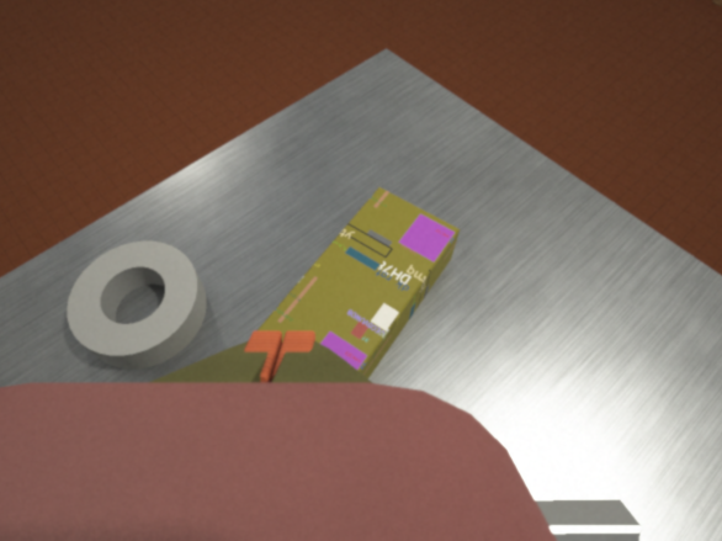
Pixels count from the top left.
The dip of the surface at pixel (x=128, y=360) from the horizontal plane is 89 deg.
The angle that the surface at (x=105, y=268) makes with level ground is 0 deg.
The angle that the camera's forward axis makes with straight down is 30 deg.
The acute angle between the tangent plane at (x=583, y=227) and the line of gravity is 90 deg.
